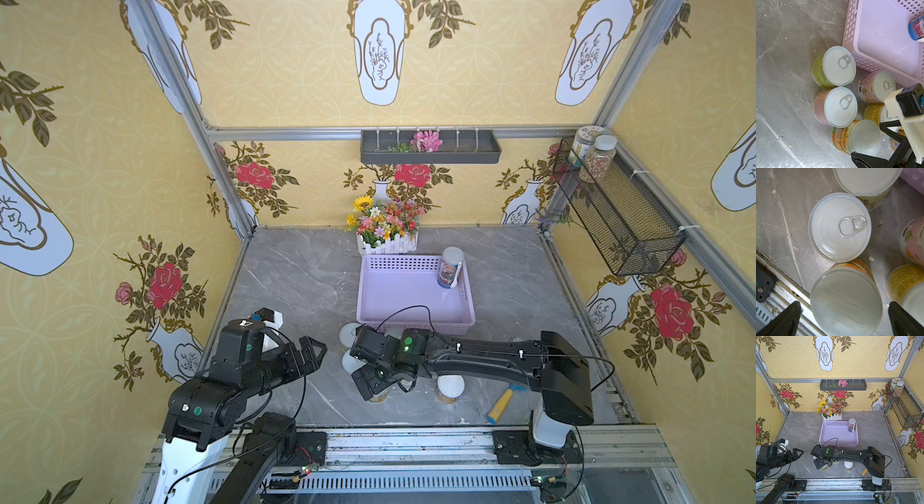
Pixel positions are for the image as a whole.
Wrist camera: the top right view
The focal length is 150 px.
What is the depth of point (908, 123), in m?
0.20
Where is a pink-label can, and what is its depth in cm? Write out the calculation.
Pixel: (837, 107)
Opposite edges: (831, 89), (841, 128)
Span in the image = sqrt((841 - 831)^2 + (128 - 89)^2) = 40 px
Physical span: about 7.3 cm
Distance = focal length * physical span / span in the image = 150 * 7.3 / 40 = 27.4 cm
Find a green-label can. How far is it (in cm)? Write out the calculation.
Pixel: (834, 67)
Opposite edges: (813, 75), (854, 60)
Span in the image = sqrt((854 - 813)^2 + (75 - 60)^2) = 44 px
Physical span: about 9.1 cm
Distance = focal length * physical span / span in the image = 150 * 9.1 / 44 = 31.0 cm
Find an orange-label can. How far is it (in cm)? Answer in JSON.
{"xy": [856, 137], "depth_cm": 28.4}
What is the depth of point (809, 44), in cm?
32.9
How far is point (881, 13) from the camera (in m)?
0.45
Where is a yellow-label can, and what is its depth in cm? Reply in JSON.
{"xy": [873, 111], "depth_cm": 37.0}
